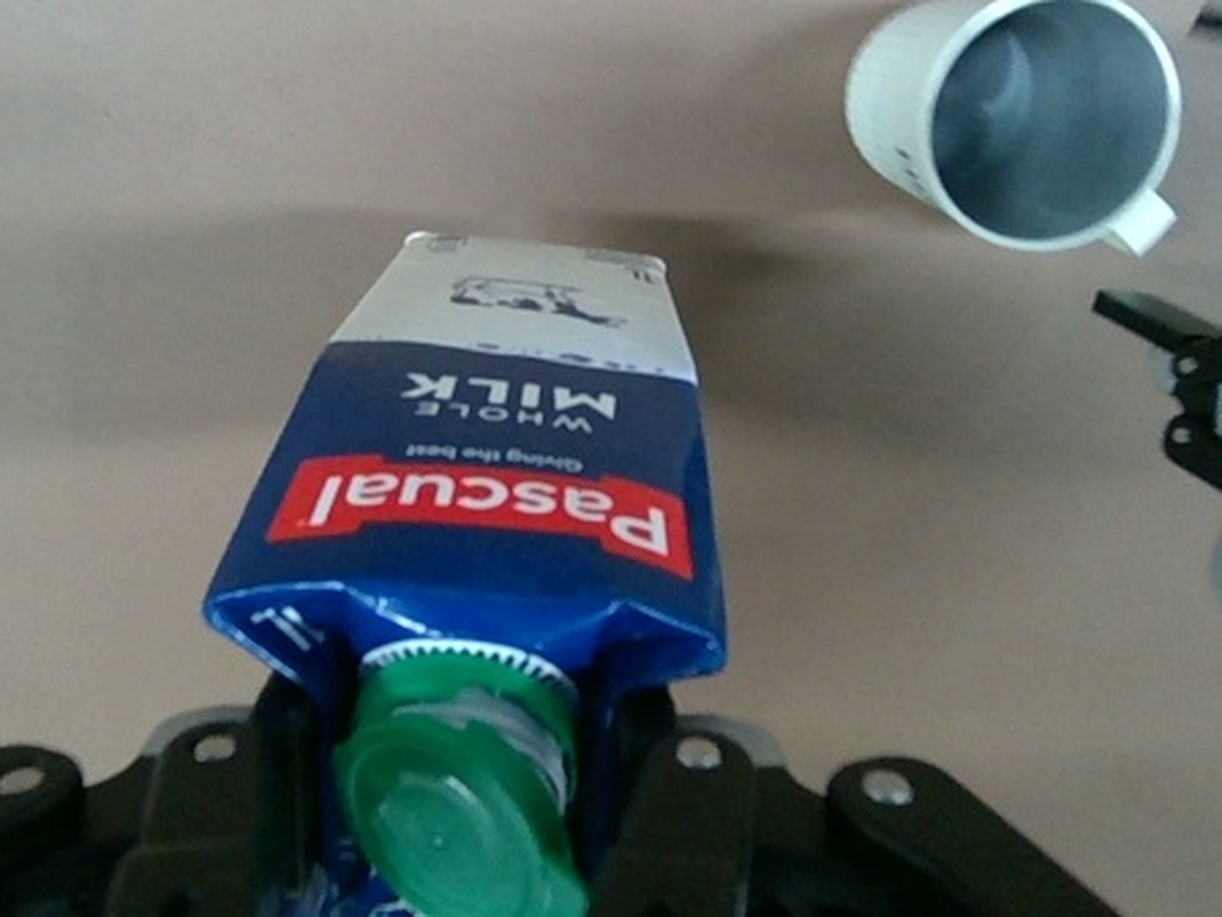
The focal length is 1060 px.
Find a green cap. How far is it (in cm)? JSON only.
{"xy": [459, 814], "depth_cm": 11.8}
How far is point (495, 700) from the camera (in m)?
0.122
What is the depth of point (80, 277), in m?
0.439
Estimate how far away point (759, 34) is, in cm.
41.2
